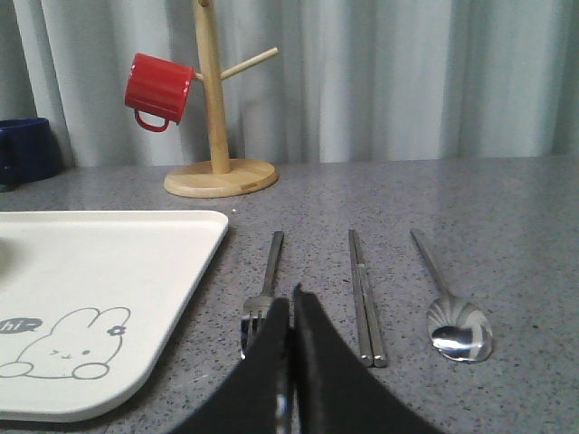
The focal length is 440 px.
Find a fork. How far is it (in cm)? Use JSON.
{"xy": [256, 306], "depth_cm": 29.5}
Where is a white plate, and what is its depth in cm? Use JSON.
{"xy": [97, 284], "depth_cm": 35.0}
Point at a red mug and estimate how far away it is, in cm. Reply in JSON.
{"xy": [159, 83], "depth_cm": 52.1}
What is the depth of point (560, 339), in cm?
26.7
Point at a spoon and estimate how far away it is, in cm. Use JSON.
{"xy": [459, 329], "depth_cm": 27.1}
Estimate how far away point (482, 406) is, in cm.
22.2
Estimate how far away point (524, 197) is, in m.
0.494
